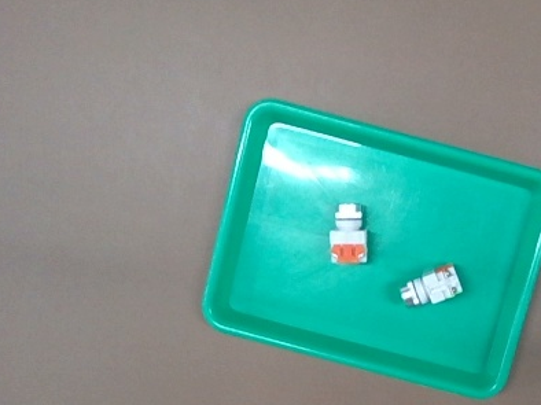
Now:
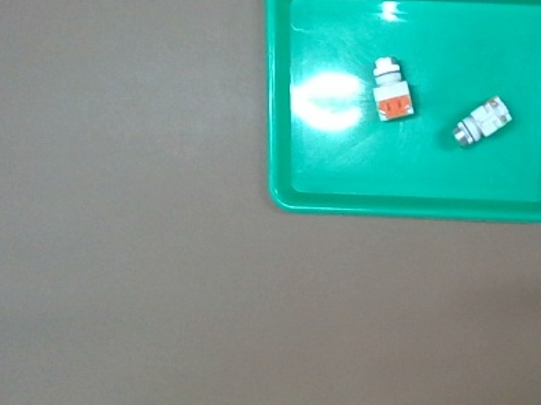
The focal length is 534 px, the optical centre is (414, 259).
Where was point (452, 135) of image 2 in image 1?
[399, 292]
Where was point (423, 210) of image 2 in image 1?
[355, 361]
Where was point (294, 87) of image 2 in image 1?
[254, 207]
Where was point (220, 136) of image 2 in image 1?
[166, 238]
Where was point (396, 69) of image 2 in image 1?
[358, 216]
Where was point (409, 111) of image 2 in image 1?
[362, 260]
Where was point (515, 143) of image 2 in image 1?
[462, 313]
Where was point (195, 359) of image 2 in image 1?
out of view
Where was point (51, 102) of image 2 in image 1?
[1, 165]
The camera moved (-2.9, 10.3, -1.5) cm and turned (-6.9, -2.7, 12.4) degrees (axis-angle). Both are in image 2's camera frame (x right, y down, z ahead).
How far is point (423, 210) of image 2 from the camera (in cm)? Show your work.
In image 1: (355, 361)
Lens distortion: small
Without the rotation = (355, 361) rotated by (6.9, 2.7, -12.4) degrees = (397, 303)
Shift in y = 303 − 210 = 93 px
Pixels from centre = 303 − 259 = 44 px
Depth = (focal length × move down − pixels from centre × move ahead) ÷ shift = (534 × 10.3 − 44 × (-1.5)) ÷ 93 = (5500.2 − (-66)) ÷ 93 = 5566.2 ÷ 93 = 59.9 cm
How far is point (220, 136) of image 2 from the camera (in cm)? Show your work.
In image 1: (166, 238)
Lens distortion: small
Without the rotation = (166, 238) rotated by (6.9, 2.7, -12.4) degrees = (189, 225)
Shift in y = 225 − 136 = 89 px
Pixels from centre = 225 − 259 = -34 px
Depth = (focal length × move down − pixels from centre × move ahead) ÷ shift = (534 × 10.3 − (-34) × (-1.5)) ÷ 89 = (5500.2 − 51) ÷ 89 = 5449.2 ÷ 89 = 61.2 cm
